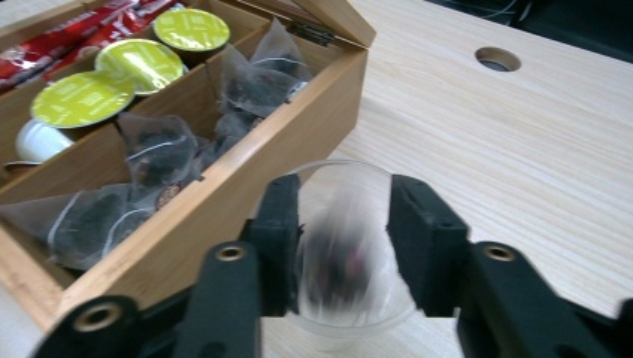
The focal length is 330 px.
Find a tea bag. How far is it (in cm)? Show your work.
Position in the image: (278, 55)
Opposite edges: (261, 39), (307, 69)
Size in the image = √((307 − 261)² + (69 − 39)²) = 55 px
Physical size ≈ 4.0 cm
Distance from the camera = focal length × physical size / size in the image = 330 × 4.0 / 55 = 24.0 cm
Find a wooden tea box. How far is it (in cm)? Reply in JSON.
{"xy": [150, 266], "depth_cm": 13.9}
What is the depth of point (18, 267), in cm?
12.8
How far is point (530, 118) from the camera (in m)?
0.305
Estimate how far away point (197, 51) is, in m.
0.233
